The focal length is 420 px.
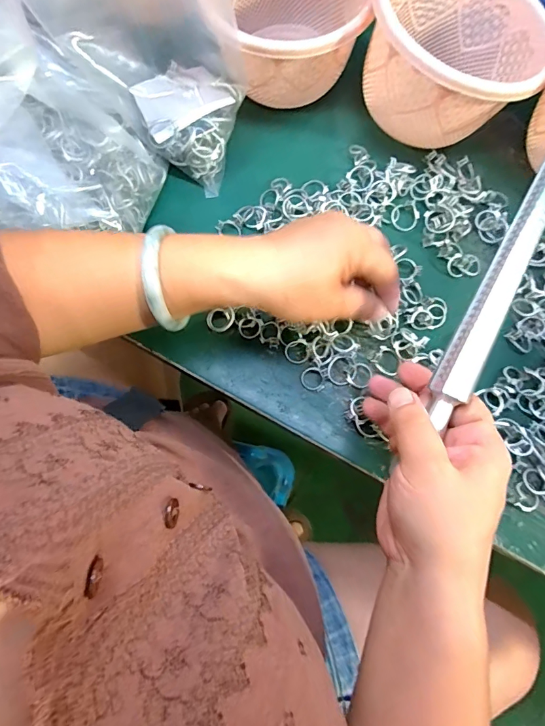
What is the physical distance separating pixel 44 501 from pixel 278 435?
942mm

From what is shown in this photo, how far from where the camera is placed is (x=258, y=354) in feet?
1.094

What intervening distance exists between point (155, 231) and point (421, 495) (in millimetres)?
215

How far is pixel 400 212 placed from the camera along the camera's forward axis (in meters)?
0.367

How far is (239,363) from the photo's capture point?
33.2 cm

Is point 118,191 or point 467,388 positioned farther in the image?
point 118,191

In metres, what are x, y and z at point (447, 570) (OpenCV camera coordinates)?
(0.085, 0.101, 0.210)

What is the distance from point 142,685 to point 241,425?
0.943 meters

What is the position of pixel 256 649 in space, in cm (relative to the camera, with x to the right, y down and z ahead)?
(-0.7, 11.5, 17.2)

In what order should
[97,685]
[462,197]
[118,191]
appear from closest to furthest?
[97,685], [118,191], [462,197]

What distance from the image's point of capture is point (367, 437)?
0.315 metres

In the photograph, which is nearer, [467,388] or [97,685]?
[97,685]

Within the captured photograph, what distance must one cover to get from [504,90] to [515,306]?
160 mm

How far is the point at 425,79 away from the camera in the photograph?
12.04 inches

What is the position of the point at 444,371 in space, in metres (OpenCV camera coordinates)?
(0.100, 0.005, 0.247)

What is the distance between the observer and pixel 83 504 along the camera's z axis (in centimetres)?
15.0

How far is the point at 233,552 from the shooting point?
197mm

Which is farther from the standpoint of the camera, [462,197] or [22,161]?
[462,197]

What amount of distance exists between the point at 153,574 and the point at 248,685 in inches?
2.12

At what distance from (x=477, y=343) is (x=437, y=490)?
88 millimetres

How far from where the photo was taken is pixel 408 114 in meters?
0.339

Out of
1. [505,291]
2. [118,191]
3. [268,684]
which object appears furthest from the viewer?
[118,191]

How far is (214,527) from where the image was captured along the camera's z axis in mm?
208
